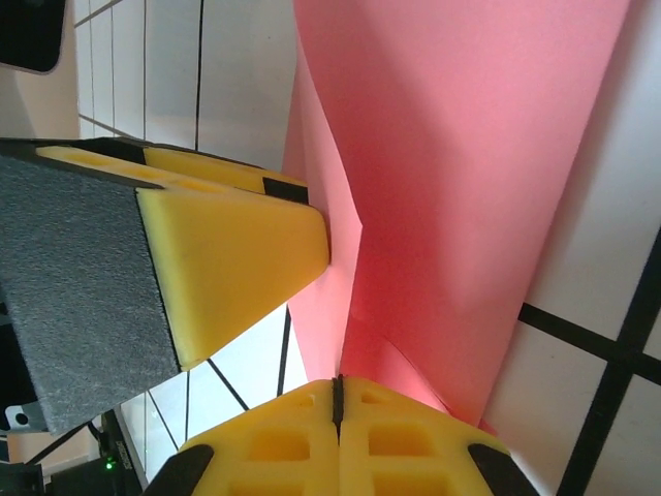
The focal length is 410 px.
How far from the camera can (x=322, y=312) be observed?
0.120 metres

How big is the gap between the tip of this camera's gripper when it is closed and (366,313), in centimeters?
3.1

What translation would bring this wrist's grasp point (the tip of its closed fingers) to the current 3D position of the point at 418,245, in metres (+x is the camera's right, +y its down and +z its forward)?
(0.020, -0.036, 0.009)

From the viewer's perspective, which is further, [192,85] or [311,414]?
[192,85]

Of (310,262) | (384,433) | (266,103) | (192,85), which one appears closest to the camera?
(384,433)

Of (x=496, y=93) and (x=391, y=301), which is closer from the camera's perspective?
(x=496, y=93)

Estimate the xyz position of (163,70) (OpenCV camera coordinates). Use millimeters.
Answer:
(-99, -108, 242)

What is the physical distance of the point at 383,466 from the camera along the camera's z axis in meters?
0.059

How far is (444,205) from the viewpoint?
9.5cm

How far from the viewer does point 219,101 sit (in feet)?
0.609

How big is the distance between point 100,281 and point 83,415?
0.030 meters

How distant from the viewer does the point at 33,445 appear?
2.190 feet

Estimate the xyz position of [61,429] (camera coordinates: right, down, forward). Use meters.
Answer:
(-0.055, 0.036, 0.083)

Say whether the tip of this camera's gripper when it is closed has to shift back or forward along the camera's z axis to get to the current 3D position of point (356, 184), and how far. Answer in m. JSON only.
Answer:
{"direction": "forward", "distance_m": 0.024}

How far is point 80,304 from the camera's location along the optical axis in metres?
0.076

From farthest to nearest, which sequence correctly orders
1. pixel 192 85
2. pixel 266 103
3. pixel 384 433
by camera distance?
pixel 192 85 > pixel 266 103 > pixel 384 433

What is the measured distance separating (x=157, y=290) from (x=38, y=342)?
0.088 feet

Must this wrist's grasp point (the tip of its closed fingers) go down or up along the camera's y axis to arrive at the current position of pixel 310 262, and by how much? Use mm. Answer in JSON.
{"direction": "up", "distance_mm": 32}

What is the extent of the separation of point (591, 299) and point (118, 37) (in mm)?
374

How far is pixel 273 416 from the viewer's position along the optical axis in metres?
0.073

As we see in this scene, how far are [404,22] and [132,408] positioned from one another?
41.9cm

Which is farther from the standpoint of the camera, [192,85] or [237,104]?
[192,85]

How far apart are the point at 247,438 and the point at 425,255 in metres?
0.058

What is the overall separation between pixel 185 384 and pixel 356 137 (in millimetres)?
209

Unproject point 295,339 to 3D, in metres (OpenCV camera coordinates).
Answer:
(-0.013, 0.032, 0.151)

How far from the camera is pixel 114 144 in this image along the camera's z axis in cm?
12.3

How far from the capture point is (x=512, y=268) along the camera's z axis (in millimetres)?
83
